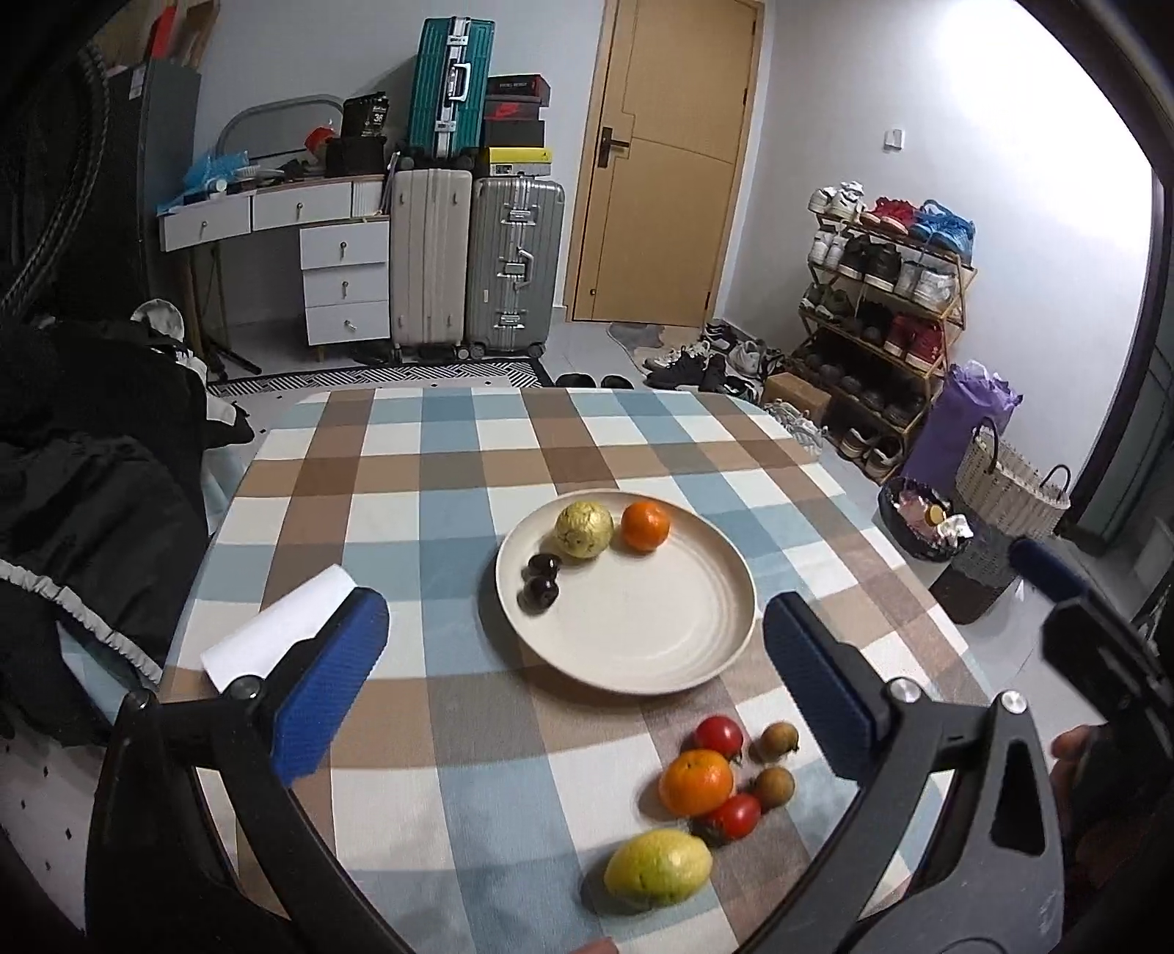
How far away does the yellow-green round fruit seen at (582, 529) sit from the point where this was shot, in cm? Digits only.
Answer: 41.4
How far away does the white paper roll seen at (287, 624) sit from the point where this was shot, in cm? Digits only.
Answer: 27.7
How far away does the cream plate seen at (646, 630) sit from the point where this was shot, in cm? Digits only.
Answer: 37.7
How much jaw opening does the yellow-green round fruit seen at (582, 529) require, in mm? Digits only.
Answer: 56
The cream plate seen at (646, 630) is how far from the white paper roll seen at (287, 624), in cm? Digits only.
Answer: 29.9
